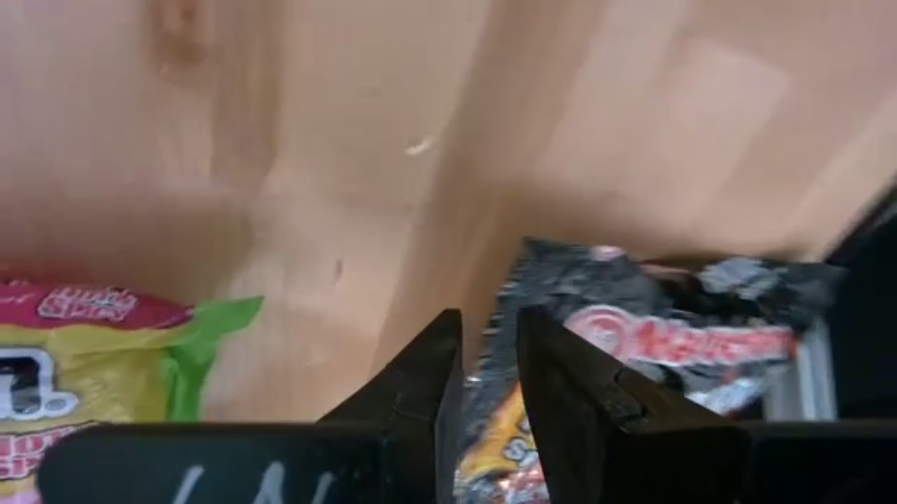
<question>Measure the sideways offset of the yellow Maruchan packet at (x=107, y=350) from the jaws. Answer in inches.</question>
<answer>3.0 inches to the left to line up with the yellow Maruchan packet at (x=107, y=350).</answer>
